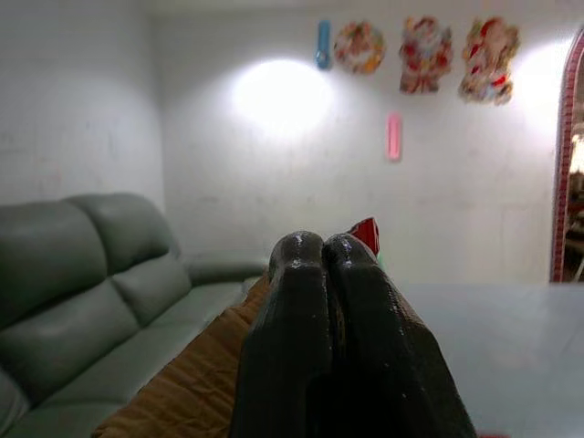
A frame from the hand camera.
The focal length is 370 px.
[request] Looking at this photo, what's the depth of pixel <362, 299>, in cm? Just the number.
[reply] 6.7
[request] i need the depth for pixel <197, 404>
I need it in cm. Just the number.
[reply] 8.9
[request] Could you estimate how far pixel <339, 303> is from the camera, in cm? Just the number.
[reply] 6.9
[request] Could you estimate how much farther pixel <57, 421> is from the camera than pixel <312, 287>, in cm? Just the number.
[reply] 76.0
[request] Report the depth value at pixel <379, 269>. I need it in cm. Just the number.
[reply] 7.8
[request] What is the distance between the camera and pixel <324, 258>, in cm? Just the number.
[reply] 8.7
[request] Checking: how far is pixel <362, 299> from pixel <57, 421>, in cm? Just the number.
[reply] 103.5
